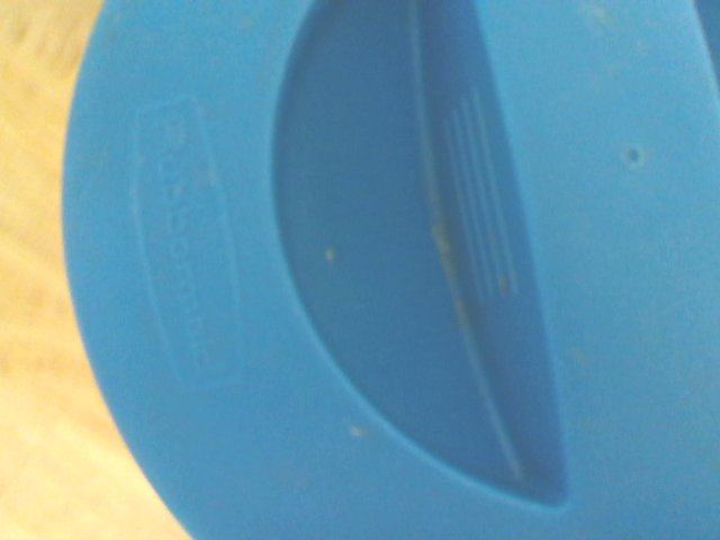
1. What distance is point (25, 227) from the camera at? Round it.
about 14 inches
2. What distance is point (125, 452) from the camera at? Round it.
about 14 inches
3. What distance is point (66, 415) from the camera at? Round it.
about 14 inches
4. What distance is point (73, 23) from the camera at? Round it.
about 15 inches
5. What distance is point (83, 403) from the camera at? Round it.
about 14 inches
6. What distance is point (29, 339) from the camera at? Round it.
about 14 inches
